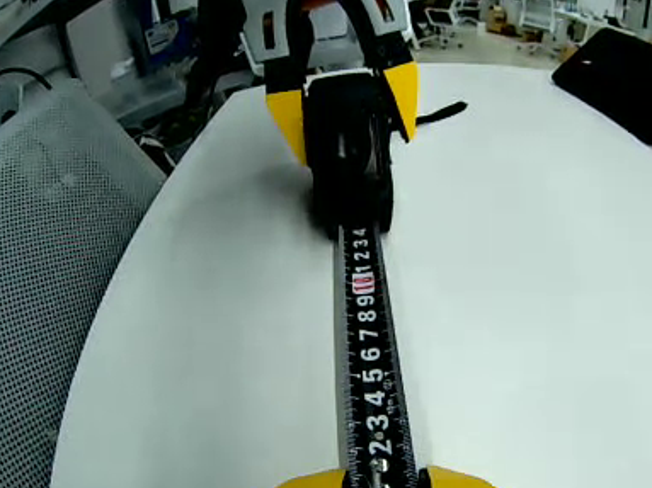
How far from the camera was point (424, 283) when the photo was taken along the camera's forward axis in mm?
186

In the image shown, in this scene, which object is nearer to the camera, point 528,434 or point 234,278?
point 528,434

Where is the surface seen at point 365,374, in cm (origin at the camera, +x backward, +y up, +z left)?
(-13.5, -5.1, -1.5)

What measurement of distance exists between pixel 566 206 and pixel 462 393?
16.3 centimetres

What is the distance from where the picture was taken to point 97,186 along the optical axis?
0.918 ft

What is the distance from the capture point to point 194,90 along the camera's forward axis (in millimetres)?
1021

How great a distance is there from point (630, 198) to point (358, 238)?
8.74 inches

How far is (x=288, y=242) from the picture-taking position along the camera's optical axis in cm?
23.2

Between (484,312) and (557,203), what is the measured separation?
118mm

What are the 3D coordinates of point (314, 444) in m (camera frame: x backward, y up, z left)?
(-0.132, -0.082, 0.007)

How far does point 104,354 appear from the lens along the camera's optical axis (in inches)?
7.49

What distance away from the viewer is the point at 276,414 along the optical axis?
5.75 inches

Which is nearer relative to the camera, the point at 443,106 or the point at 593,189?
the point at 593,189

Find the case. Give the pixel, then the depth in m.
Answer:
[351, 160], 0.193 m

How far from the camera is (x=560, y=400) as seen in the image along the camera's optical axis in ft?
0.396

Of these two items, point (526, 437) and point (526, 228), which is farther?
point (526, 228)

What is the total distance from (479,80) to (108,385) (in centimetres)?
52.0

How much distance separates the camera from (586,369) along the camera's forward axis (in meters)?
0.127
